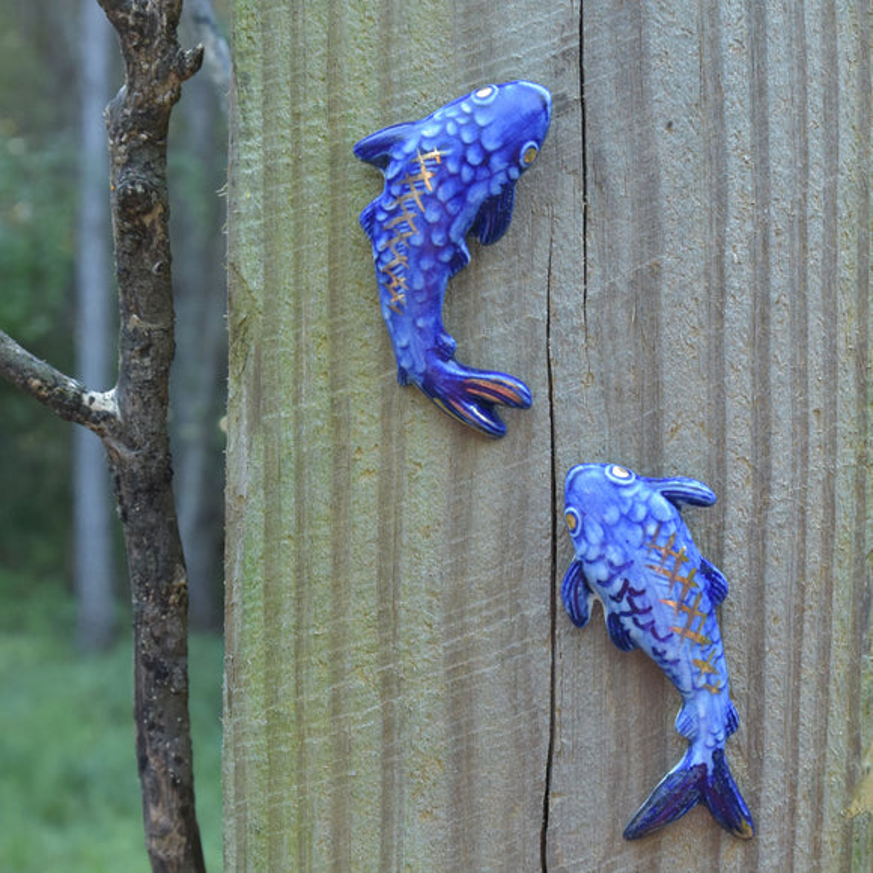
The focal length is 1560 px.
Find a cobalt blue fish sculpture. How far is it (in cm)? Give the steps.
Location: (658, 620)
Endpoints: (613, 464), (733, 834)
Size in pixels = sqrt((733 - 613)^2 + (834 - 464)^2) = 389 px
True size ≈ 6.3 cm
Distance = focal length * true size / size in pixels = 1560 * 6.3 / 389 = 25.3 cm
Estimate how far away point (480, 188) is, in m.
0.250
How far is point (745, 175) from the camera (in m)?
0.257
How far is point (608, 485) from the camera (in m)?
0.252
